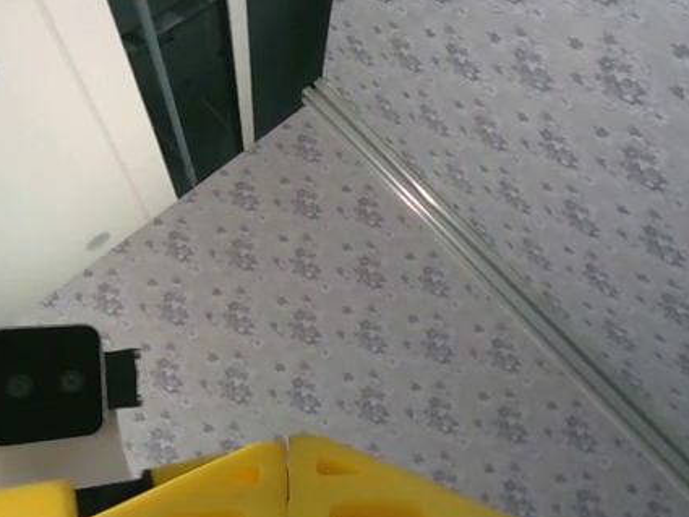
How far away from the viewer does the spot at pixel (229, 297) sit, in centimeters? 83.3 cm
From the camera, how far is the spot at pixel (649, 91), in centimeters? 51.6 cm
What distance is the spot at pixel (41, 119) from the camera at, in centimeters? 212.8 cm
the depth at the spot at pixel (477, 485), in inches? 31.4 in
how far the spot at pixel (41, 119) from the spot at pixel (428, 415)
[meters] 1.893 m
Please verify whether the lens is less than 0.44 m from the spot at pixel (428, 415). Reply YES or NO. NO
